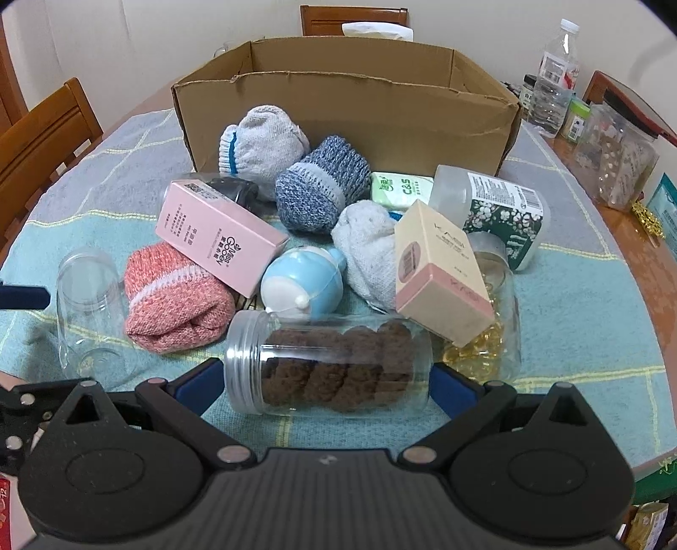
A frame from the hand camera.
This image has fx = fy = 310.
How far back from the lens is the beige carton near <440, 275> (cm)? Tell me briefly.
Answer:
Estimated at 12.2 cm.
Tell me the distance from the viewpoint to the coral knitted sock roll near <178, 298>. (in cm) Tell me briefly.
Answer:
Estimated at 16.6 cm.
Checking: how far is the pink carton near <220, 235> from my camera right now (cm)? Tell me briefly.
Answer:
17.2 cm, roughly.
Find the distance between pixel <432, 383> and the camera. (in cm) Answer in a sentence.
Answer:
It's 12.5 cm away.
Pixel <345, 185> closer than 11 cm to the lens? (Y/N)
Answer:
N.
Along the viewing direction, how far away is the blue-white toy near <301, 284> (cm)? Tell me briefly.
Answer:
Roughly 16.3 cm from the viewpoint.
